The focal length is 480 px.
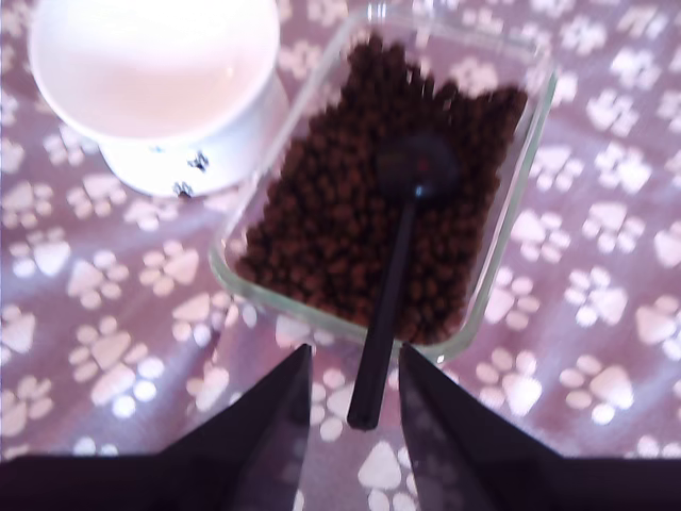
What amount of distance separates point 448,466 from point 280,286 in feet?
0.443

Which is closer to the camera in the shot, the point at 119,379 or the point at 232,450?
the point at 232,450

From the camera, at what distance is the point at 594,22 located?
1.138 feet

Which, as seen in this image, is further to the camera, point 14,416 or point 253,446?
point 14,416

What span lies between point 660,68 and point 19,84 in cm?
44.0

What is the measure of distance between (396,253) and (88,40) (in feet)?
0.714

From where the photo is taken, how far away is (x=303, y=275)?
0.214m

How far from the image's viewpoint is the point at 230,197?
0.287 metres

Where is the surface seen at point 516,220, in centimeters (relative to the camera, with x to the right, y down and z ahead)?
(9.7, -2.2, 27.7)

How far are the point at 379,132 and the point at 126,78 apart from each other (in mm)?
152

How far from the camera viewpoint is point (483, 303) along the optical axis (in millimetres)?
192

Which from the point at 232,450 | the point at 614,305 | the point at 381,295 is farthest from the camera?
the point at 614,305

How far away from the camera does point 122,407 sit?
225mm

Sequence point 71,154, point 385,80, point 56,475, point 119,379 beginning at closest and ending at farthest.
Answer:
point 56,475, point 119,379, point 385,80, point 71,154

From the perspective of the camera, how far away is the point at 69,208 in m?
0.290

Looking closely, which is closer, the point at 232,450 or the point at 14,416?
the point at 232,450

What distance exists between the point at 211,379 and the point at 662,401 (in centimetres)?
21.5

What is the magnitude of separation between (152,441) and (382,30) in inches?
9.75

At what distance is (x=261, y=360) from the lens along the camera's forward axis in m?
0.244

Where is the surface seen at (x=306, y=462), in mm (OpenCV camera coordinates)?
(-19, 95, 225)

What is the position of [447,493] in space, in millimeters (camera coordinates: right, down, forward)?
(18, 43, 89)

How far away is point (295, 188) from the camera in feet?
0.771

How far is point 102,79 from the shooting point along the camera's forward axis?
276mm
